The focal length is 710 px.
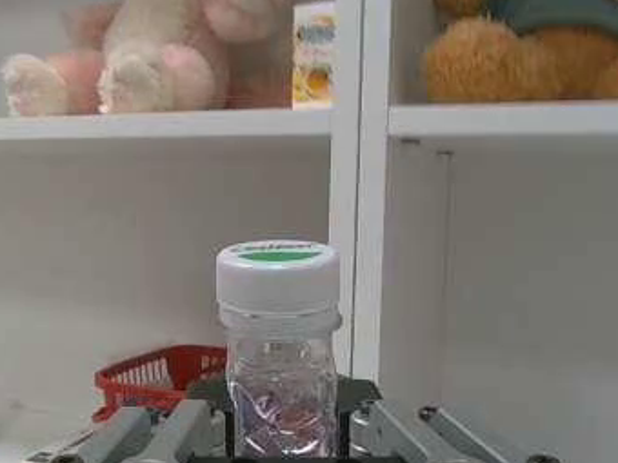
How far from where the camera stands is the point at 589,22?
52.3cm

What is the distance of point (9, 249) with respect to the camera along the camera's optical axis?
88.5 centimetres

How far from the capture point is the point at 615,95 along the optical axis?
1.612 ft

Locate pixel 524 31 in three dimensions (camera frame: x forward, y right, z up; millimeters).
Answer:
(544, 159, 149)

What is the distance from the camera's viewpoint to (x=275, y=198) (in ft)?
2.479

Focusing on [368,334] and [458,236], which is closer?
[368,334]

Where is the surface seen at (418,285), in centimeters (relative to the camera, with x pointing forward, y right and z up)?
(58.8, 8.8, -4.4)

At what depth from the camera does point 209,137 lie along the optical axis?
520mm

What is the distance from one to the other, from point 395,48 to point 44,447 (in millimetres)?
525

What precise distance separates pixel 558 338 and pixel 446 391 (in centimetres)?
11.8

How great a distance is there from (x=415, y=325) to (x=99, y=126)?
0.300 m

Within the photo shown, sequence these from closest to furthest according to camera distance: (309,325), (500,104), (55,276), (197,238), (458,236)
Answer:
(309,325) < (500,104) < (458,236) < (197,238) < (55,276)

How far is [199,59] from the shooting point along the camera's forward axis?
60.1 centimetres

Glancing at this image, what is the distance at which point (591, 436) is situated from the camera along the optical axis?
0.666 meters

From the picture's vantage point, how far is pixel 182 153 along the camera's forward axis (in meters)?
0.713

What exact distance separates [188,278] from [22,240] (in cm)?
24.6

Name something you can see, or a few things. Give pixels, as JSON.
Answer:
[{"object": "small clear bottle", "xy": [280, 336]}]

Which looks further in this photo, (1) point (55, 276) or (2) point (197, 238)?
(1) point (55, 276)
